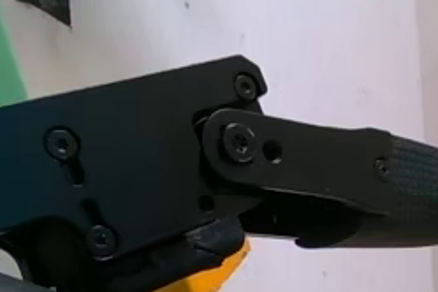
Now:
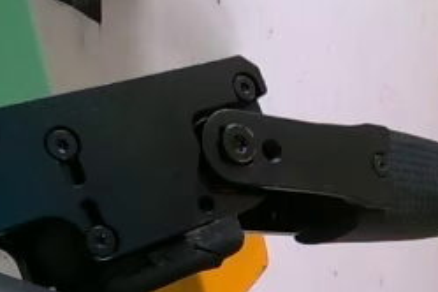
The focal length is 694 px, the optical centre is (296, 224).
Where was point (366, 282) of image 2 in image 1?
[356, 282]
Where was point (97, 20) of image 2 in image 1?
[67, 23]
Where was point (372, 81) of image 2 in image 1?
[348, 85]
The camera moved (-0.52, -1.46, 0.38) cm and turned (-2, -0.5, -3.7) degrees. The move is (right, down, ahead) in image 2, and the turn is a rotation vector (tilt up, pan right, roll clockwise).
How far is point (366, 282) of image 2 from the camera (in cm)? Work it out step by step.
Match in image 1: (356, 282)
Lens distortion: small
Without the rotation = (356, 282) rotated by (2, 0.5, 3.7) degrees = (359, 262)
Disparity in y = 262 - 282 = -20 px
Pixels from centre = 262 - 224 = 38 px
Depth = (focal length · move down - pixels from centre · move ahead) / disparity = (694 · (-1.46) - 38 · 0.38) / (-20) = (-1013.24 - 14.44) / (-20) = -1027.68 / (-20) = 51.4 cm
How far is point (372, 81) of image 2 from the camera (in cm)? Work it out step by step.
Match in image 1: (348, 85)
Lens distortion: small
Without the rotation = (348, 85) rotated by (2, 0.5, 3.7) degrees = (364, 63)
Disparity in y = 63 - 81 = -18 px
Pixels from centre = 63 - 224 = -161 px
Depth = (focal length · move down - pixels from centre · move ahead) / disparity = (694 · (-1.46) - (-161) · 0.38) / (-18) = (-1013.24 - (-61.18)) / (-18) = -952.06 / (-18) = 52.9 cm
